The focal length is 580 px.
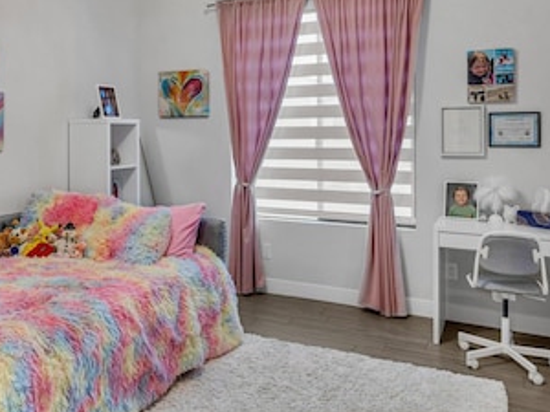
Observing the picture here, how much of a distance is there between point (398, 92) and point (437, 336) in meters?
1.57

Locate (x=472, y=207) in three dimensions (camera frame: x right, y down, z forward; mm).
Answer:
(1239, -10, 3998)

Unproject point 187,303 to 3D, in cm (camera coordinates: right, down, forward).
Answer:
(-46, 49, 299)

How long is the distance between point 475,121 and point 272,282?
6.23 ft

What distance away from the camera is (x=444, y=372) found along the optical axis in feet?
10.8

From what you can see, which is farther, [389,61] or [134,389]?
[389,61]

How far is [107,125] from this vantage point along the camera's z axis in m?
3.93

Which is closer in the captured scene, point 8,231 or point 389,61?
point 8,231

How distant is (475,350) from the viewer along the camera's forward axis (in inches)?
139

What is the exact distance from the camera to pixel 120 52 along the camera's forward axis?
459 cm

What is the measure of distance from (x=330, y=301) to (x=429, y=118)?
4.96 feet

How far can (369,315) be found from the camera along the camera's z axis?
4.23 metres

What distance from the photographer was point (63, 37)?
3925mm

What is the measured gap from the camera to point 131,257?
10.5 feet

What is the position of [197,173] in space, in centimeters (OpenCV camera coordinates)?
(-67, -28, 480)

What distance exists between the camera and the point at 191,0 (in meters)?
4.63

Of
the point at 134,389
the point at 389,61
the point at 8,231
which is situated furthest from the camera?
the point at 389,61

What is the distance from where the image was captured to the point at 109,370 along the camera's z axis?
2390 mm

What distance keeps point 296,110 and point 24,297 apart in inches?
104

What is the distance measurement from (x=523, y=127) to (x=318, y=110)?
53.4 inches

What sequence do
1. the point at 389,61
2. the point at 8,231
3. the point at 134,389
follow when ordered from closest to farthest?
the point at 134,389
the point at 8,231
the point at 389,61

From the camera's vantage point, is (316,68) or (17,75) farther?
(316,68)

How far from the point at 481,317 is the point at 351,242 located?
0.94 metres
